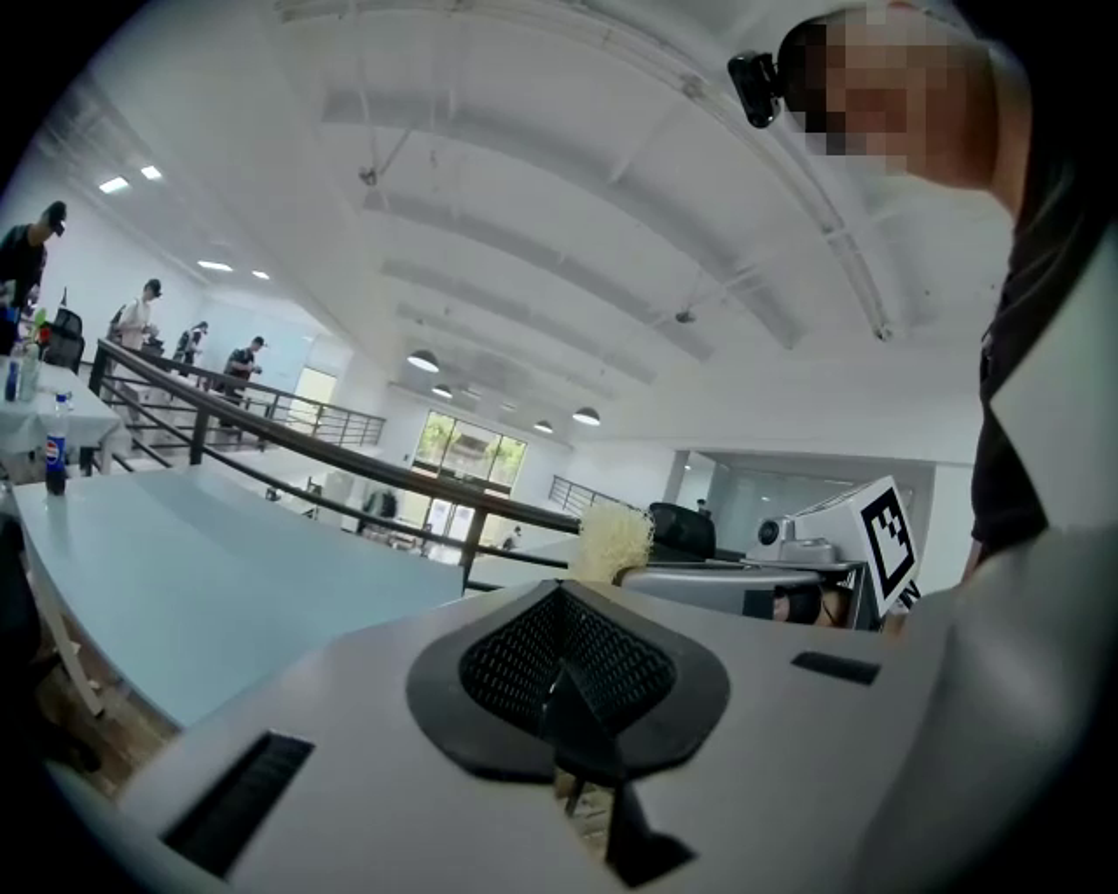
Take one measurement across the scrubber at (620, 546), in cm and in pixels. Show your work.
Physical span ~ 3.9 cm
Edges: (578, 536), (649, 554)
Span in pixels = sqrt((649 - 578)**2 + (554 - 536)**2) = 73 px
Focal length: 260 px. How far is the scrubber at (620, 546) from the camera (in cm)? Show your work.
Depth = focal length * physical span / span in pixels = 260 * 3.9 / 73 = 13.9 cm
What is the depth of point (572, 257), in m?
2.979
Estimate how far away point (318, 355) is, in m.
4.373
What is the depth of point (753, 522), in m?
4.250
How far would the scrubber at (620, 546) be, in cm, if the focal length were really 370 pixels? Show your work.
Depth = focal length * physical span / span in pixels = 370 * 3.9 / 73 = 19.8 cm
